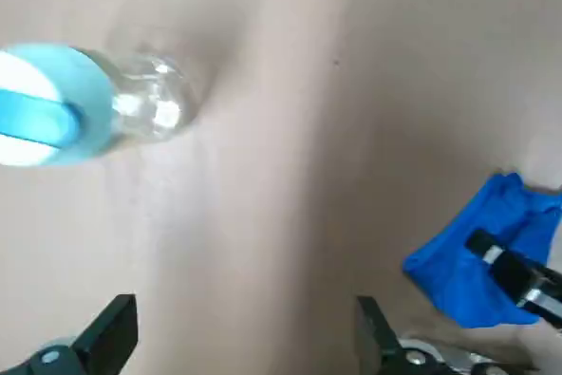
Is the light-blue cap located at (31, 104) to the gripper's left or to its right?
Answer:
left
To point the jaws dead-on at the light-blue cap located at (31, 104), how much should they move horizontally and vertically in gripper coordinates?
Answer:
left: 0.100 m, then up: 0.084 m
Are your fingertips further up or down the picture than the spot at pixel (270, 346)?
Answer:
up
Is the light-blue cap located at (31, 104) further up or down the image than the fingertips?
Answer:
up
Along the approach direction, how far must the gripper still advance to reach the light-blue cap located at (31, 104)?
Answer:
0.020 m
